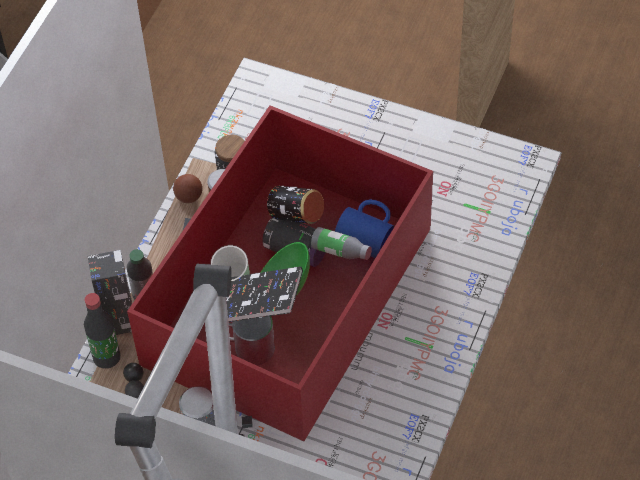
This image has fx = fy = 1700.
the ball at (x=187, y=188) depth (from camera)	382 centimetres.
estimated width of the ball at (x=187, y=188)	6 centimetres.
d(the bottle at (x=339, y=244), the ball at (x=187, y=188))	41 centimetres.
